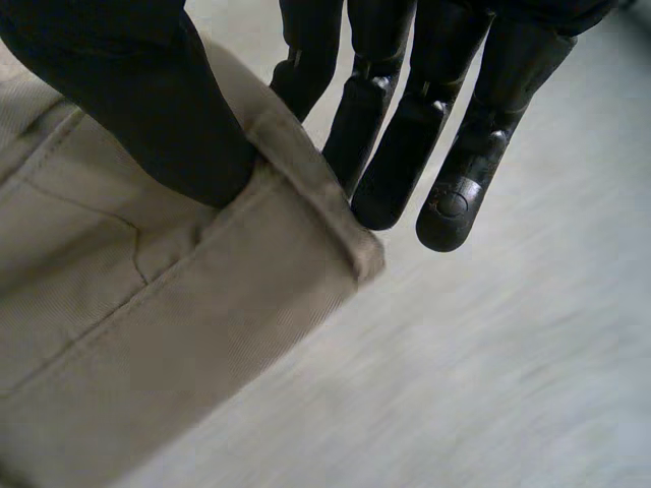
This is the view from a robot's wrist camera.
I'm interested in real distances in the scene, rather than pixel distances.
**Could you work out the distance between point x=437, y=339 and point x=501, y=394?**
Approximately 101 mm

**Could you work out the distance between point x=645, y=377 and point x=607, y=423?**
Approximately 83 mm

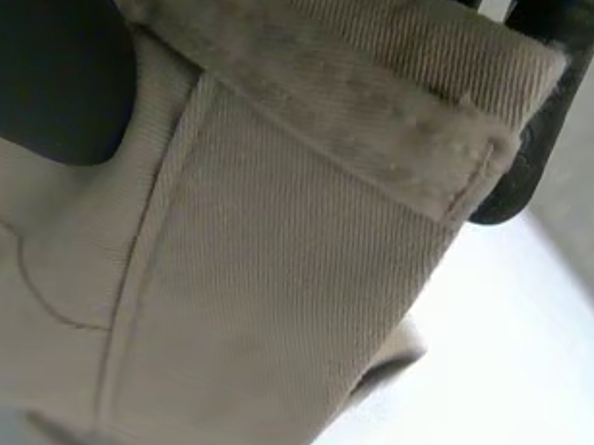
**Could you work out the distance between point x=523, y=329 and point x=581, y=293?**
Approximately 163 mm

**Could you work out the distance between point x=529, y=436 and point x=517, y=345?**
Approximately 81 mm

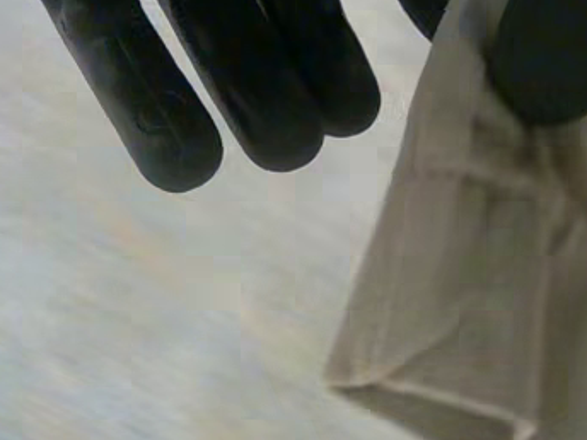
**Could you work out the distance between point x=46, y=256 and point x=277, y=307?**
Approximately 210 mm

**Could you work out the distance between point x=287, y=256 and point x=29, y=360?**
Approximately 241 mm

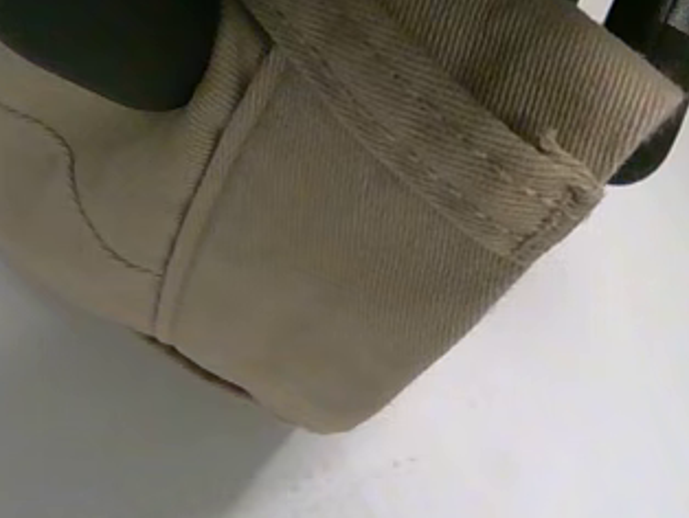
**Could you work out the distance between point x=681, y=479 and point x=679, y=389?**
Approximately 54 mm

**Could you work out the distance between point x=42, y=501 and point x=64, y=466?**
Approximately 9 mm

